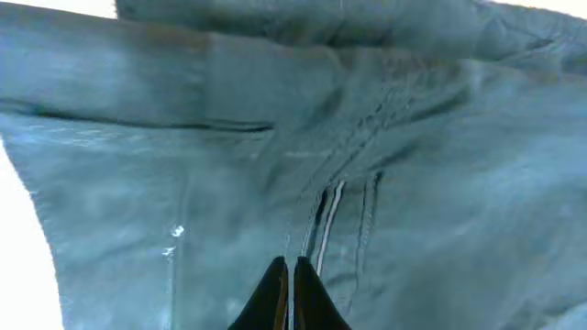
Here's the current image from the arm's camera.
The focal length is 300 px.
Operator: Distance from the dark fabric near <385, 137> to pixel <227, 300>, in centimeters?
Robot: Just about 11 cm.
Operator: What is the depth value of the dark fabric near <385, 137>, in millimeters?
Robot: Close to 141 mm.
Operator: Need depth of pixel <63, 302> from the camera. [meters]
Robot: Somewhere near 0.12 m.
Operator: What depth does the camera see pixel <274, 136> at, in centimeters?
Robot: I'd estimate 12 cm.
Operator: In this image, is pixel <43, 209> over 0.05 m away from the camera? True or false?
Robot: True.
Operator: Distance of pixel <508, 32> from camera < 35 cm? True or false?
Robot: True.
